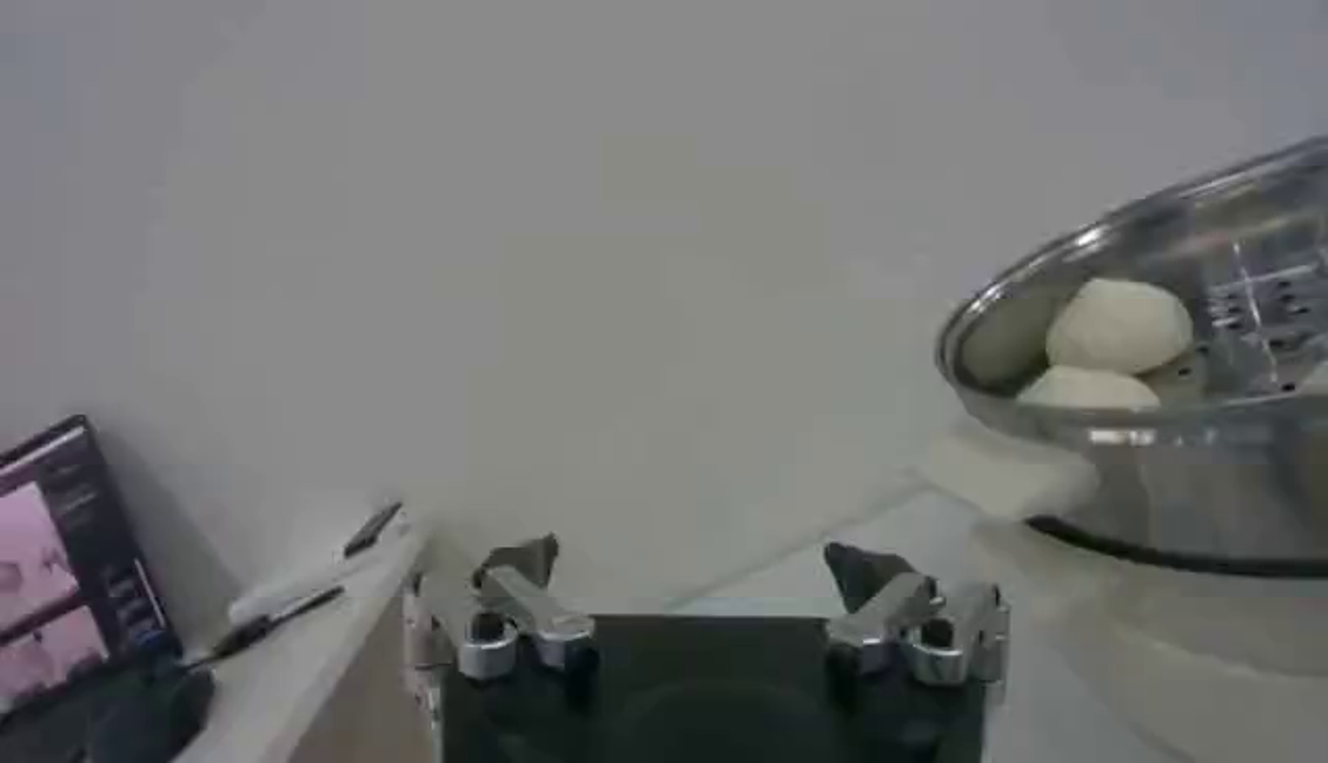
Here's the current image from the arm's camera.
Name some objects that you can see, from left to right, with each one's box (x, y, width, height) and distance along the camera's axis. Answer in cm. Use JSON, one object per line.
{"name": "metal steamer pot", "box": [936, 137, 392, 444], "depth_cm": 24.4}
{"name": "white steamed bun", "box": [1019, 365, 141, 43], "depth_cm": 36.6}
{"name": "white steamed bun", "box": [1046, 278, 147, 97], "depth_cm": 40.8}

